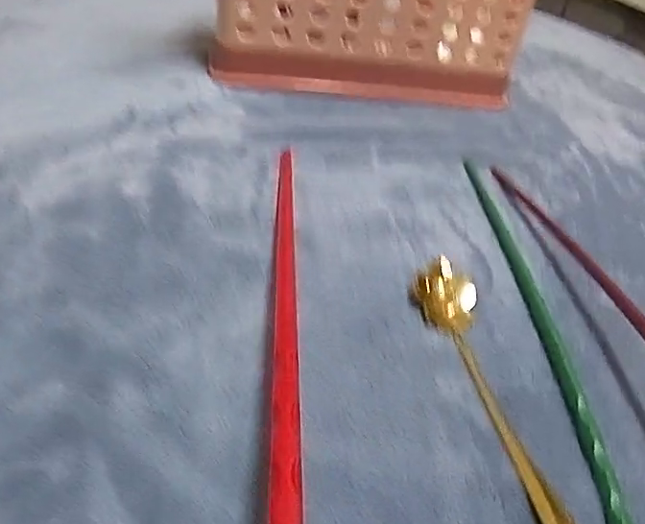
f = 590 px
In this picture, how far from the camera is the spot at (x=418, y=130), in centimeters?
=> I'd estimate 31.6 cm.
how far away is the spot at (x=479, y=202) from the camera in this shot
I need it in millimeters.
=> Around 278 mm.
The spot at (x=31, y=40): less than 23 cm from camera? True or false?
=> False
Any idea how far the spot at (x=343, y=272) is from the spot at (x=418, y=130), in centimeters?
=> Estimated: 12.6 cm.
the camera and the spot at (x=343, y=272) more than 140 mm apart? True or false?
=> True
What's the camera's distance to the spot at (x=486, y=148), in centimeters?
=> Maybe 31.6 cm.
